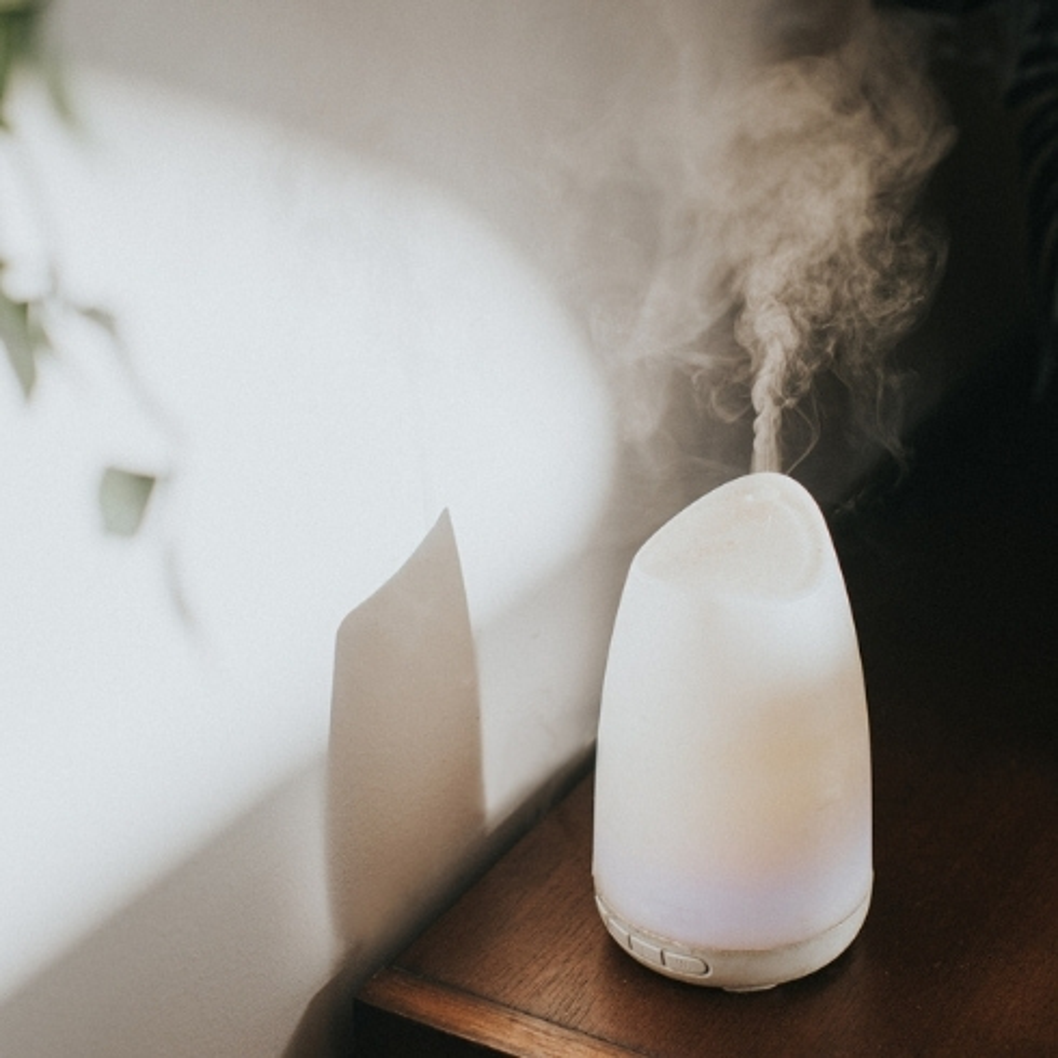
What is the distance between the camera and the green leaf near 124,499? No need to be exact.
Depth: 0.56 m.

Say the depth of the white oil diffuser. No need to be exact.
0.62 m from the camera.

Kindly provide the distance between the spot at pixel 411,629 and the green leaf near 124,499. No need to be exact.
Just about 0.16 m.

